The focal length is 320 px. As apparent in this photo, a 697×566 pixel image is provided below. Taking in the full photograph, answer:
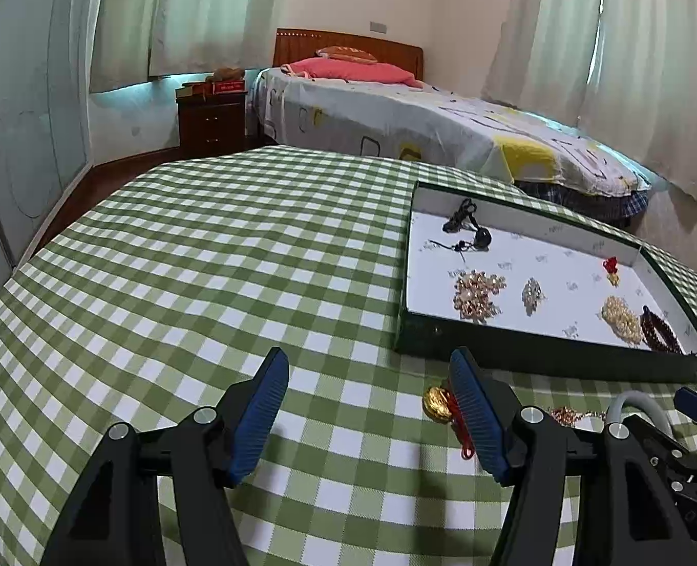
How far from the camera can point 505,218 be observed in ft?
1.056

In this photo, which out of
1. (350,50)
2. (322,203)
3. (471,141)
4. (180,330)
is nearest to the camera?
(180,330)

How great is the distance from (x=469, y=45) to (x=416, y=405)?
2776 millimetres

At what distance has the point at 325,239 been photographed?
28.1cm

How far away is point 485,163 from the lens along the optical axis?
52.9 centimetres

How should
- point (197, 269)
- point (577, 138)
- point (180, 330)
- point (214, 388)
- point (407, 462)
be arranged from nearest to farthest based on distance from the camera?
point (407, 462) → point (214, 388) → point (180, 330) → point (197, 269) → point (577, 138)

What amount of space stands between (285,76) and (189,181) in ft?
5.529

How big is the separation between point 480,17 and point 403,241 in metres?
2.652

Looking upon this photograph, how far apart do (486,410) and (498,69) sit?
242.6 centimetres

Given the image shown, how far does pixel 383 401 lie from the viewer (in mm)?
159

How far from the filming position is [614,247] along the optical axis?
11.88 inches

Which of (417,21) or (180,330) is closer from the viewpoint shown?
(180,330)

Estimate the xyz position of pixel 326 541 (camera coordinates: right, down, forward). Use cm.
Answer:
(-1.2, 10.9, 10.0)

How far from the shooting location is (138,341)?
0.170 metres

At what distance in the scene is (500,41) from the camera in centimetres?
154.9

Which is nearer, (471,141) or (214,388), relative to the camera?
(214,388)

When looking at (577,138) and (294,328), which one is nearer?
(294,328)

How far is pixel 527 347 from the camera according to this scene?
16.0 cm

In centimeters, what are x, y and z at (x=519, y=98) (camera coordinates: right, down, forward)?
(111.0, -122.5, 160.5)

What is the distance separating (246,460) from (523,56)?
2358 mm

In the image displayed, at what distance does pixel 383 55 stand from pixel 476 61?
80.3cm

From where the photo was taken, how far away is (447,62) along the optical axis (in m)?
2.149

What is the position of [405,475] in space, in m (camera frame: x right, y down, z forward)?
(0.025, 0.091, 0.127)
